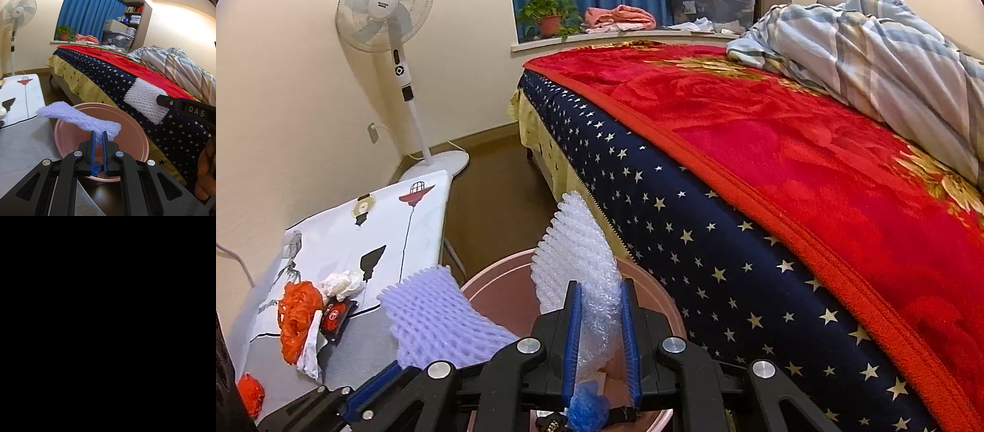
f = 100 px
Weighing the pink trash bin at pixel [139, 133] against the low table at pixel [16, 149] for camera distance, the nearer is the low table.
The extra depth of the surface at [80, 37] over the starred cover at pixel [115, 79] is 1.072 meters.
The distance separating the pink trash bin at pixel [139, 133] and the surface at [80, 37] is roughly 1.803 meters.
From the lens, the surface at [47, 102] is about 0.829 meters away.
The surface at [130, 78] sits 0.324 meters from the camera.
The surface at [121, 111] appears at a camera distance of 0.350 meters.
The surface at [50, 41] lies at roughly 1.057 meters from the camera.
